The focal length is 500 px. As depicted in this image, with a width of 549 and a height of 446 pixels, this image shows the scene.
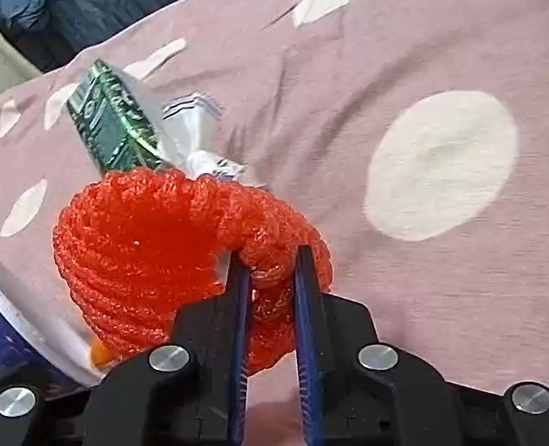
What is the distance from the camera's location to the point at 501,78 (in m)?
0.20

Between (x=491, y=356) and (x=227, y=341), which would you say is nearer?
(x=227, y=341)

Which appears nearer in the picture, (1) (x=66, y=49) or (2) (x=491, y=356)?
(2) (x=491, y=356)

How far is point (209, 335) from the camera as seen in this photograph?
3.51 inches

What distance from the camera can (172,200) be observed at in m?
0.11

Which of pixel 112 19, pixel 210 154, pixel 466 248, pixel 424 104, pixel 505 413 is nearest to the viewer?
pixel 505 413

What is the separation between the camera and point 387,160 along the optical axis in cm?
21.3

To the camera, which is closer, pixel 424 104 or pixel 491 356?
pixel 491 356

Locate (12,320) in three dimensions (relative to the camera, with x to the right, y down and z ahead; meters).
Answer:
(-0.103, 0.043, 0.178)

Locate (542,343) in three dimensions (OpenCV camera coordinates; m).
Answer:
(0.082, 0.040, 0.136)

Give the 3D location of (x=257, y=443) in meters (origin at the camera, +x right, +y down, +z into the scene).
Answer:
(-0.006, 0.077, 0.161)

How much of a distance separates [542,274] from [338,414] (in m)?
0.11

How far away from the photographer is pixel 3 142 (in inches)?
25.37

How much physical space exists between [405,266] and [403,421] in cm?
12.4

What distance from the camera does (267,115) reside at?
280 mm

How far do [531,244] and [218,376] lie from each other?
0.412ft

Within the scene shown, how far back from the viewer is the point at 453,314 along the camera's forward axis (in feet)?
0.53

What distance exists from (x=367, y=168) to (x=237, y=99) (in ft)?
0.38

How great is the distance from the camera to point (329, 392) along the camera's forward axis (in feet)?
0.25

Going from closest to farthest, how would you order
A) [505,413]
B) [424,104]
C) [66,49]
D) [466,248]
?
1. [505,413]
2. [466,248]
3. [424,104]
4. [66,49]

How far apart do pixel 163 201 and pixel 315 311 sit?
0.04 metres

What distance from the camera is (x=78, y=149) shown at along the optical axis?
0.42m

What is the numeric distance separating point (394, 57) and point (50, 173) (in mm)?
349
